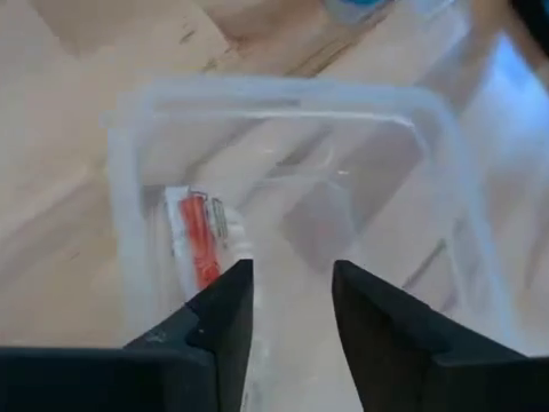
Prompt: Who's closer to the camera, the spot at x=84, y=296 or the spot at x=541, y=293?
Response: the spot at x=84, y=296

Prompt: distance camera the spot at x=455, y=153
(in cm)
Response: 32.7 cm

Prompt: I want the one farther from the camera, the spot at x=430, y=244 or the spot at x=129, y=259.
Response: the spot at x=430, y=244

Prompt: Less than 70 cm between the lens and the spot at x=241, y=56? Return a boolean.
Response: true

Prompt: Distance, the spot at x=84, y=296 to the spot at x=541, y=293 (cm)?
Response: 35.7 cm

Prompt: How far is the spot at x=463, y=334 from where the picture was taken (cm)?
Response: 6.3 cm

